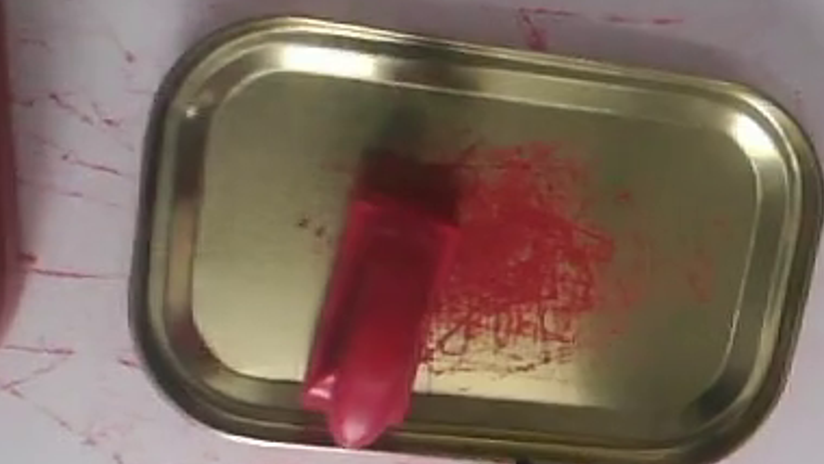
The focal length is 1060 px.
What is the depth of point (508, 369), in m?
0.230
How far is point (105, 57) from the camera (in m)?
0.208
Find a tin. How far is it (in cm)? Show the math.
Position in the image: (616, 315)
Edge pixels: (141, 213), (805, 290)
Size in pixels = sqrt((805 - 141)^2 + (290 - 213)^2) = 668 px
Physical size: about 13.9 cm
Distance from the camera = focal length * physical size / size in pixels = 1060 * 13.9 / 668 = 22.1 cm
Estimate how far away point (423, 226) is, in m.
0.204
